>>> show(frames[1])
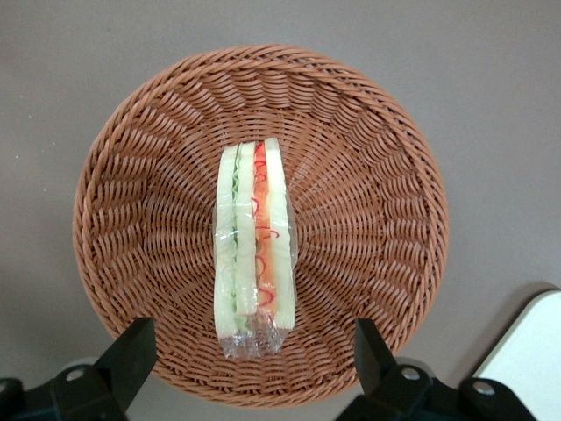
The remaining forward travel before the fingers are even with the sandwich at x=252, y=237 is 0.06 metres.
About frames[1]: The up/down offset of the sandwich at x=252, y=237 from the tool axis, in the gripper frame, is 0.03 metres up.
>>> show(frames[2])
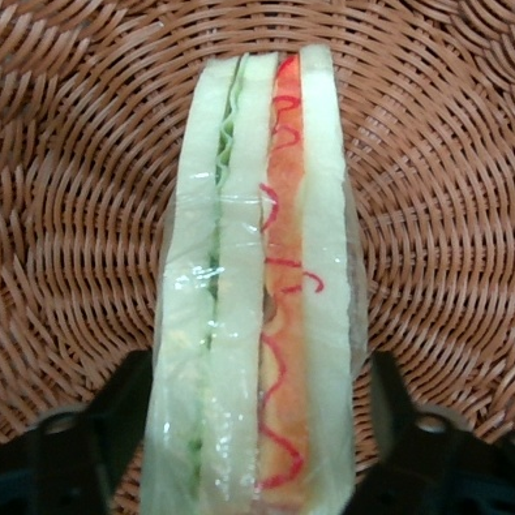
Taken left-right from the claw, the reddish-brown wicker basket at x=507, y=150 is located 0.10 metres to the right.
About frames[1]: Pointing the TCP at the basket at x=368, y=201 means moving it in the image up.
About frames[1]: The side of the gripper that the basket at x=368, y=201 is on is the right.
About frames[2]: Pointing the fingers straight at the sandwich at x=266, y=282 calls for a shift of 0.00 metres to the right and 0.04 metres up.
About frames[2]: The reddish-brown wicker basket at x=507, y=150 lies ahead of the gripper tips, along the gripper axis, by 0.05 metres.
